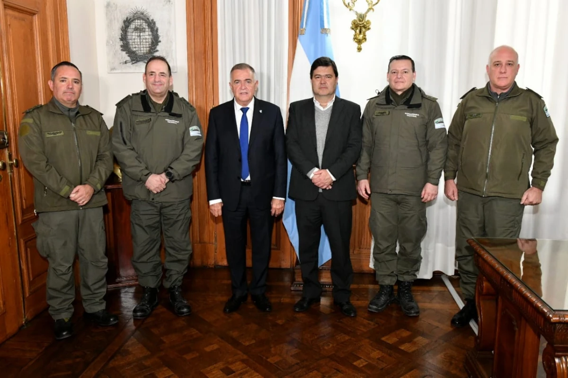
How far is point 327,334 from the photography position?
2.72 meters

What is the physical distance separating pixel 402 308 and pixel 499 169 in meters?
1.08

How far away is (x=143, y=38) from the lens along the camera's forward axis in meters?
3.66

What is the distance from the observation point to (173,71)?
372 cm

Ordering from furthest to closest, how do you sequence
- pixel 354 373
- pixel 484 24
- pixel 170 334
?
pixel 484 24 > pixel 170 334 > pixel 354 373

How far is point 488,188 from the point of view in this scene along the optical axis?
8.98 ft

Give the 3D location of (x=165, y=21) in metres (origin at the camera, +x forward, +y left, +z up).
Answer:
(3.65, 0.95, 1.35)

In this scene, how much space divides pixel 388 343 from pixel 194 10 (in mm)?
2847

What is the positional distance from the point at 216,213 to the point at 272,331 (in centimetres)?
83

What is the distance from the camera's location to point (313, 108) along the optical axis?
9.68 ft

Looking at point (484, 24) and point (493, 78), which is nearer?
point (493, 78)

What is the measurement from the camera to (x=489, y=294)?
2240mm

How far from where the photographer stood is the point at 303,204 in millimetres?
2975

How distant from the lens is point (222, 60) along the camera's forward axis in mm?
3658

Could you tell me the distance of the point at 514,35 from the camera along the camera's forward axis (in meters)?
3.24

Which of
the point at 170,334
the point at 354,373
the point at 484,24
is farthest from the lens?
the point at 484,24

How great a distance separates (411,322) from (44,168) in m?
2.40

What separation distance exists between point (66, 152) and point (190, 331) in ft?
4.28

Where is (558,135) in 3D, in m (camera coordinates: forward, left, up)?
(3.18, -1.93, 0.38)

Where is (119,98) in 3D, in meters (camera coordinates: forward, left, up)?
(3.73, 1.35, 0.74)

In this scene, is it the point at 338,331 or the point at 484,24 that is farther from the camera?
the point at 484,24

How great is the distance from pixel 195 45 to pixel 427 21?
1.81 metres

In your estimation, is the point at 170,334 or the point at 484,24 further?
the point at 484,24
